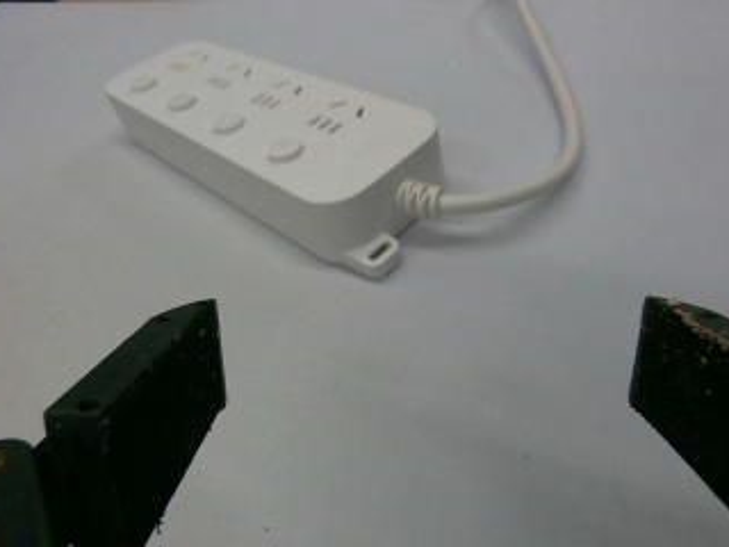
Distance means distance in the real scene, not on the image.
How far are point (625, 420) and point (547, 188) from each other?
0.096 m

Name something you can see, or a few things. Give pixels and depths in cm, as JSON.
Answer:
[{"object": "power strip", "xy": [274, 142], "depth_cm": 20.7}]

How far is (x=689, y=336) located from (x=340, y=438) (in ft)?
0.336

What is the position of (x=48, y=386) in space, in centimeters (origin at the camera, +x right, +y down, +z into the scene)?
(-11.7, 4.2, 18.5)

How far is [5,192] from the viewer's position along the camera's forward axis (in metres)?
0.282

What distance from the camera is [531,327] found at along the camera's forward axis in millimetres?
166

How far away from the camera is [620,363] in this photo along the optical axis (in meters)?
0.151

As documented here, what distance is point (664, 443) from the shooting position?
13.4 cm

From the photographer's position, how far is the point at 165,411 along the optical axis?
0.073m

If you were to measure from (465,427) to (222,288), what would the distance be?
0.368 feet

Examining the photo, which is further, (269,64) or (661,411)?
(269,64)

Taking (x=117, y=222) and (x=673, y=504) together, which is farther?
(x=117, y=222)

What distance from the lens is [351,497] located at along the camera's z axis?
0.139m

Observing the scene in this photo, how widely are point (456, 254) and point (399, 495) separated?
0.093 meters

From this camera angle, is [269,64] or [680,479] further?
[269,64]

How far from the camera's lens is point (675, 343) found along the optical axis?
0.082 m

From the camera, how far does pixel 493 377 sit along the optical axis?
0.512 feet

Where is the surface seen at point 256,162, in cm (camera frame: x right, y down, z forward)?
(-4.4, -4.5, 20.3)
